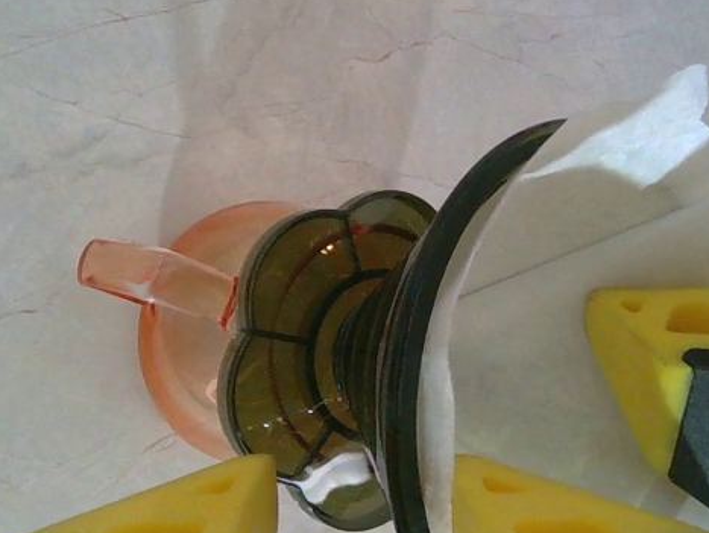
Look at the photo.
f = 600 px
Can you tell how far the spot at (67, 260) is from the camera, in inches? Looks like 8.3 inches.
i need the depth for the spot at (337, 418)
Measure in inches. 6.5 inches.
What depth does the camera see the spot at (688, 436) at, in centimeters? Its depth is about 11.7 centimeters.
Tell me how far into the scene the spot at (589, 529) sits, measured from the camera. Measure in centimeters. Estimated at 7.0 centimeters.
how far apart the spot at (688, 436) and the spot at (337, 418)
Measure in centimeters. 8.6 centimeters
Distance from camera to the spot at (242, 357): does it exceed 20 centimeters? No
